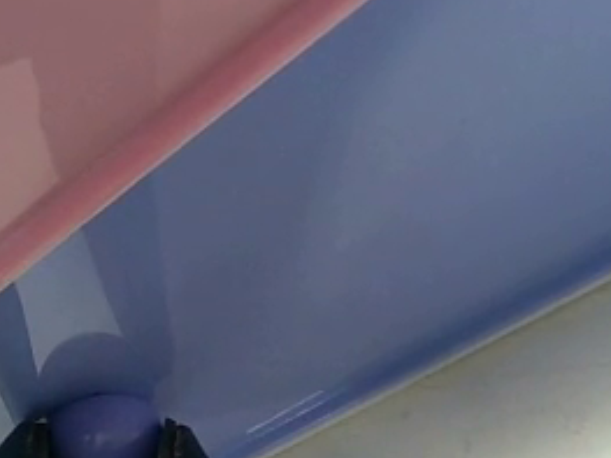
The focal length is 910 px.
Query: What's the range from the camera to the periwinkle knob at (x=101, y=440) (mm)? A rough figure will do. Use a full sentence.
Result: From the look of it, the periwinkle knob at (x=101, y=440) is 134 millimetres from the camera.
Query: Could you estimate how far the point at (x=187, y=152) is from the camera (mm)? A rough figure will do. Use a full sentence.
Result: The distance from the camera to the point at (x=187, y=152) comes out to 108 millimetres.
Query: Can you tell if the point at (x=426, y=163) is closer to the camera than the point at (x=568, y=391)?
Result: yes
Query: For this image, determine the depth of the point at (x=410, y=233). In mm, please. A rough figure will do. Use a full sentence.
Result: Looking through the camera, the point at (x=410, y=233) is about 130 millimetres away.
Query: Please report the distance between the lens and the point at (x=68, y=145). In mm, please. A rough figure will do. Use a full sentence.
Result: The camera is separated from the point at (x=68, y=145) by 101 millimetres.
